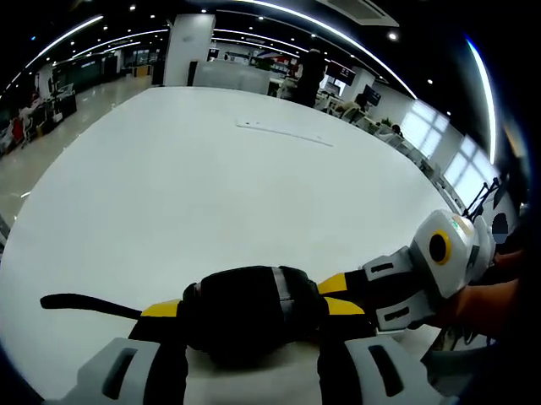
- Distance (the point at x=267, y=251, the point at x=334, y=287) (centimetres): 8.0
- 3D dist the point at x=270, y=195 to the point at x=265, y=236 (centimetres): 7.4
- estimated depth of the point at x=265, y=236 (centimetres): 20.4
